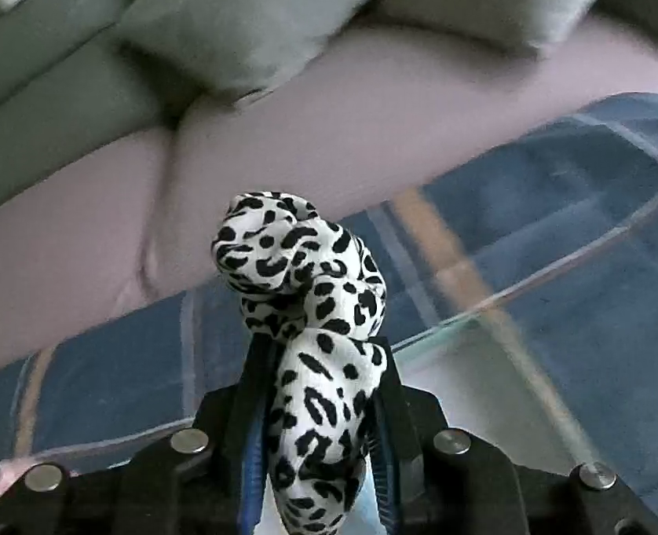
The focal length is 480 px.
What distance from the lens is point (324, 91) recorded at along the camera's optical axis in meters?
0.635

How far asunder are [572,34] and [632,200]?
33.0 centimetres

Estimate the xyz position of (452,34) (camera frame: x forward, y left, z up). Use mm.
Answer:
(610, -178, 324)

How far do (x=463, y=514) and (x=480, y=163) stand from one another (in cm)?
40.6

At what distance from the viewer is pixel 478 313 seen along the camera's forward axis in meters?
0.302

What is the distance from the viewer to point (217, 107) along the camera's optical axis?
2.469 ft

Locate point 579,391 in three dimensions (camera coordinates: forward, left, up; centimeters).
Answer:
(25.7, -15.0, -7.7)

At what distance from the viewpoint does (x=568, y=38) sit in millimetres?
516

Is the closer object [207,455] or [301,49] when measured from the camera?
[207,455]

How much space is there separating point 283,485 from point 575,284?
0.920 ft

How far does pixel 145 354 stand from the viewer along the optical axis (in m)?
0.420

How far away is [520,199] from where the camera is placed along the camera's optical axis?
1.240 ft

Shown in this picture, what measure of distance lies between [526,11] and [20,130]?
3.267 ft

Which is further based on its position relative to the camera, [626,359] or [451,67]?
[451,67]

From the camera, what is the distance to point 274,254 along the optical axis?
4.77 inches

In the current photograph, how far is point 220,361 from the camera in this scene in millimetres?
383

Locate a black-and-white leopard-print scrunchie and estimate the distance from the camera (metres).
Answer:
(305, 298), 0.115 metres

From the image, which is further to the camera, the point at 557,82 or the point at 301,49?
the point at 301,49
